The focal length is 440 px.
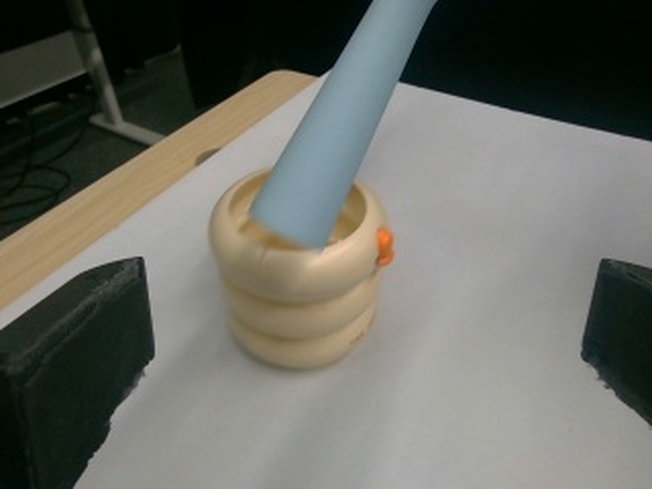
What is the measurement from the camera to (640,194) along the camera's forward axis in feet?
1.422

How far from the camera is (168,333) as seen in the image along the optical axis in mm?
306

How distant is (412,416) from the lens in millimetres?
265

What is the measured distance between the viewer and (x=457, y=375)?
28.6 cm

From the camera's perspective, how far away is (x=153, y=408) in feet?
0.873

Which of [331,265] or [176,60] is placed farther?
[176,60]

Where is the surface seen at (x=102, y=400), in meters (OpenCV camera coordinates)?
(-0.034, 0.024, 0.067)

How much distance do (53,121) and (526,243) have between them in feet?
6.754

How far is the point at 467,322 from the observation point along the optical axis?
31.7 centimetres

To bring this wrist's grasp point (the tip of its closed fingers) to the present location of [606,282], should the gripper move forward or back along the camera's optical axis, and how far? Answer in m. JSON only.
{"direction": "back", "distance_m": 0.031}

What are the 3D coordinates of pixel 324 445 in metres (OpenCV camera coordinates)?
(-0.001, 0.115, 0.252)

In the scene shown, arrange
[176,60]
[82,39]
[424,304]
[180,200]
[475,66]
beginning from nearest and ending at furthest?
1. [424,304]
2. [180,200]
3. [475,66]
4. [82,39]
5. [176,60]

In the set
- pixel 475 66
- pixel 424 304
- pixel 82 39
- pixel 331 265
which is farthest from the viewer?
pixel 82 39

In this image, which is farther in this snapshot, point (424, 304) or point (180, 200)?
point (180, 200)

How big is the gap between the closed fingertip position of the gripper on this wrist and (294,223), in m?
0.070

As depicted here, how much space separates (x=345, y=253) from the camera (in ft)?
0.750

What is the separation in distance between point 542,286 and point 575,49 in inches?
15.77

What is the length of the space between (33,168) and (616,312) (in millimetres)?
1926

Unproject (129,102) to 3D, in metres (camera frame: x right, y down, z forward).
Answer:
(-0.890, -0.641, 1.999)

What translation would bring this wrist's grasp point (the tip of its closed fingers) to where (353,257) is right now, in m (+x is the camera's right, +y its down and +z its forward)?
(0.004, -0.001, 0.117)

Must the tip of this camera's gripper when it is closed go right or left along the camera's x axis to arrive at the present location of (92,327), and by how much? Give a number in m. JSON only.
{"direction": "left", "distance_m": 0.044}

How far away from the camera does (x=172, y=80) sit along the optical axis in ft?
7.160

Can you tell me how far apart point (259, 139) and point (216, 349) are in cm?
27.0

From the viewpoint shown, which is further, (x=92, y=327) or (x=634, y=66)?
(x=634, y=66)

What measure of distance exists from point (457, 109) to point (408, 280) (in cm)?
30.8

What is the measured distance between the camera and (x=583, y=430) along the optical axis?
26.1 cm

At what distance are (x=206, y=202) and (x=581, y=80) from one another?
0.525 meters
